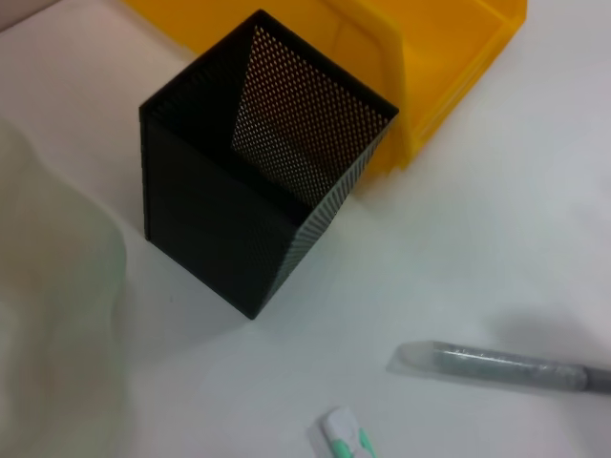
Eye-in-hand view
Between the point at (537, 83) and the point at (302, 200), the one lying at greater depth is the point at (537, 83).
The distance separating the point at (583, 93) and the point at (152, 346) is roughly 340mm.
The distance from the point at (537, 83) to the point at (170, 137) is 304mm.
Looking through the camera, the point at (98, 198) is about 300mm away.
